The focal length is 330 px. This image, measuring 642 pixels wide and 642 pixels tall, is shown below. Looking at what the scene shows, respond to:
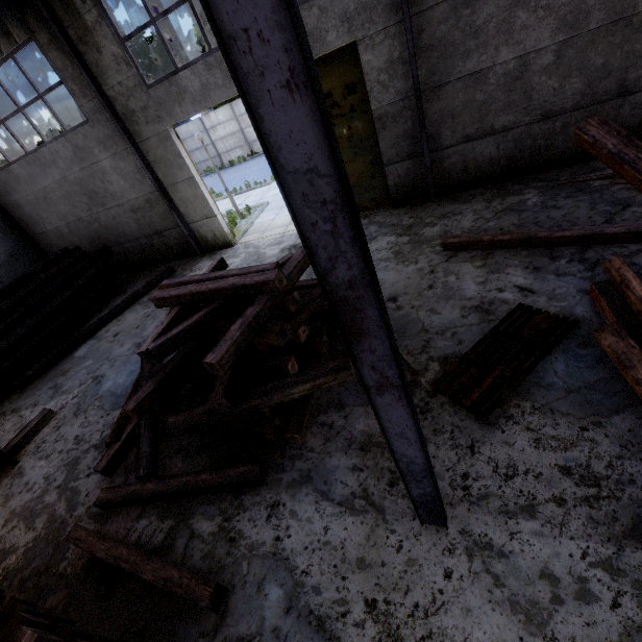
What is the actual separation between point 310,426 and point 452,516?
2120 mm

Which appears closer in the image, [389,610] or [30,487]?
[389,610]

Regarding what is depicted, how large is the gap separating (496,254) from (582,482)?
13.9 ft

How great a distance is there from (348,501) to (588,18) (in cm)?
929

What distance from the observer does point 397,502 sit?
12.0 feet

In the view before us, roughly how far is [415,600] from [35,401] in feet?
31.3

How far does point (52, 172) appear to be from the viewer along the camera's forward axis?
11412 millimetres

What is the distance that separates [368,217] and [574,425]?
24.4ft

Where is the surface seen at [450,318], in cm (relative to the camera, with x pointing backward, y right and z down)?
(-549, 213, -4)

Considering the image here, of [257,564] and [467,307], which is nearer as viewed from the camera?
[257,564]

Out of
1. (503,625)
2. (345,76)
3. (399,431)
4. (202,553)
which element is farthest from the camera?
(345,76)

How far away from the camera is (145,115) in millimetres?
9361

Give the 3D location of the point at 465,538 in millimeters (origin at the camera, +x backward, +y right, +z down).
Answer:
(-3213, 1392, 2094)

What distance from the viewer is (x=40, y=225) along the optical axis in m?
13.3

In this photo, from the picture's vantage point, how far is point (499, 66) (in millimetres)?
6990

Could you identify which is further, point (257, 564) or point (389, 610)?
point (257, 564)

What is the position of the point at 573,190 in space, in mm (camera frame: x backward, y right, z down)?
(-7080, 5297, -2741)

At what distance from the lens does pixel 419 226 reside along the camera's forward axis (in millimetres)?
8193

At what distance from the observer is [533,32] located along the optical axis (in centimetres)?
656

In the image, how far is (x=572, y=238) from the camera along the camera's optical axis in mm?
5703

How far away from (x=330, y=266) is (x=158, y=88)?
33.8 ft

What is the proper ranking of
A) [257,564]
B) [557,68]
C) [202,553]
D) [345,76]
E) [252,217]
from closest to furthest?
1. [257,564]
2. [202,553]
3. [557,68]
4. [345,76]
5. [252,217]

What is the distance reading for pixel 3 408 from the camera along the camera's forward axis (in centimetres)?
857
